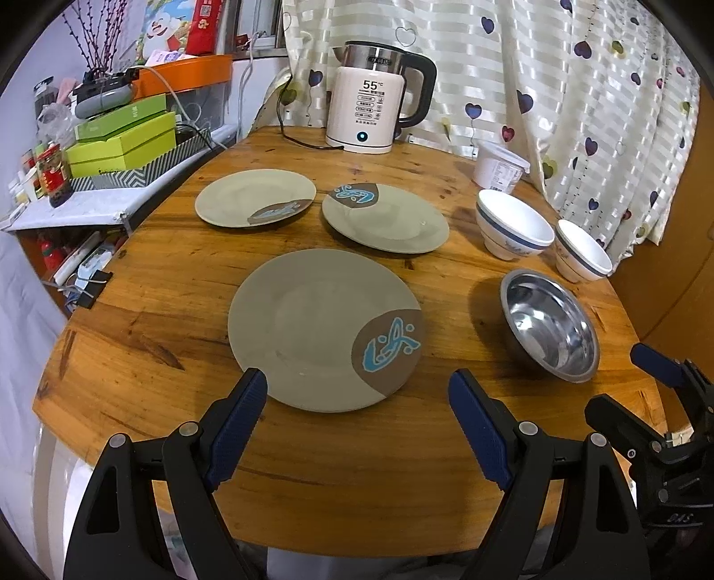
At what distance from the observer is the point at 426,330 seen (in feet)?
0.742

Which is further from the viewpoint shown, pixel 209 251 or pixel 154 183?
pixel 154 183

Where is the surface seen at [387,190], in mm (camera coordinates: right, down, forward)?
(44, -149, 352)

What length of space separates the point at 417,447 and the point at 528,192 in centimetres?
68.7

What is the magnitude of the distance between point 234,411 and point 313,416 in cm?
9.5

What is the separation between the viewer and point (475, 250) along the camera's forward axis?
0.321m

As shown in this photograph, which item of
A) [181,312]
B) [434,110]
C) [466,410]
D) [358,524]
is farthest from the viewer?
[434,110]

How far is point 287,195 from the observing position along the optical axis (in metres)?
0.319

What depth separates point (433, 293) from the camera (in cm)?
25.6

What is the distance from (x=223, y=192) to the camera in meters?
0.308

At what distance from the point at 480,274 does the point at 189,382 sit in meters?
0.303

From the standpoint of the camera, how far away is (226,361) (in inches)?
7.13

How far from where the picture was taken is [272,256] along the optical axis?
25.9cm

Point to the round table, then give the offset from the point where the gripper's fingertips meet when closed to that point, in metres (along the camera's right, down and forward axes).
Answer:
(147, 312), offset (-0.184, -0.023, 0.062)

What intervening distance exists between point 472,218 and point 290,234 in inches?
10.72

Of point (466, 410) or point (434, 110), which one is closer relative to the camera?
point (466, 410)

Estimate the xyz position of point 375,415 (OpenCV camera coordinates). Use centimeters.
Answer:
(1.3, 7.8, 17.2)

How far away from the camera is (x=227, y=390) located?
0.547ft
